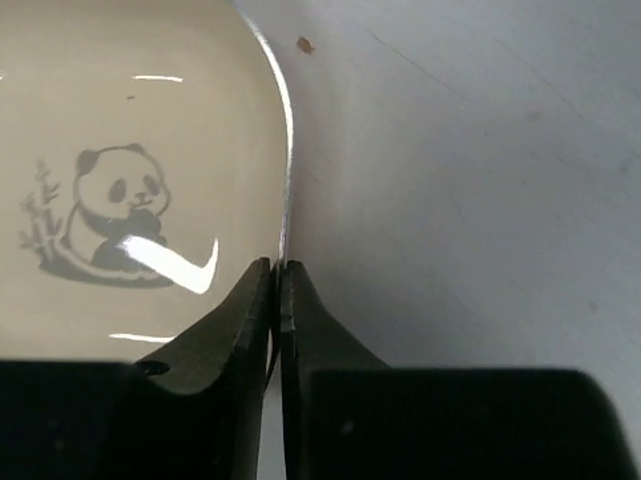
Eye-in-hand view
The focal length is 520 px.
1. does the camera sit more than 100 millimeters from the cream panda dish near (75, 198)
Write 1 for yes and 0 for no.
1
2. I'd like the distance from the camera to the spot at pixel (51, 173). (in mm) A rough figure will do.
About 180 millimeters.
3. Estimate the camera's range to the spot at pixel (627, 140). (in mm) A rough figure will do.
About 114 millimeters.
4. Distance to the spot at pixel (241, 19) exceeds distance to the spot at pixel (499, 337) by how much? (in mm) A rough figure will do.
About 23 millimeters.
